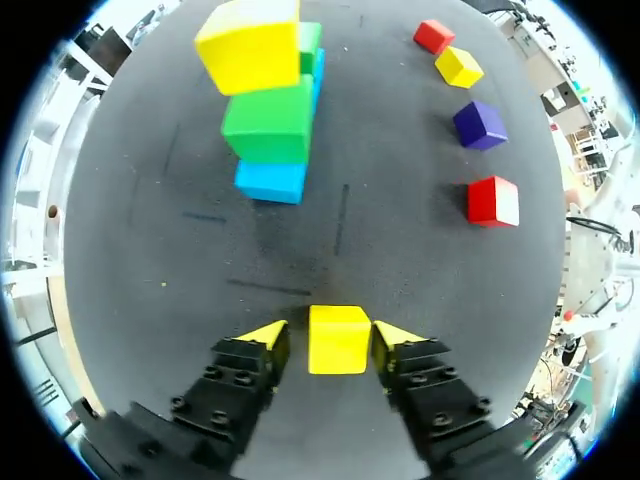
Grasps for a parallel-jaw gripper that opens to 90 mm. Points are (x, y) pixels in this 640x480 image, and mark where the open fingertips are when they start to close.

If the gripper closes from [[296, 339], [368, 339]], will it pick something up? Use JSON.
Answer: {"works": true}

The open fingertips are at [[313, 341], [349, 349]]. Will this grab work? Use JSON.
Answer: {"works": false, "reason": "too_narrow"}

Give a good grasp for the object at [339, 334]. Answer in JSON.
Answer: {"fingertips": [[290, 331], [375, 330]]}

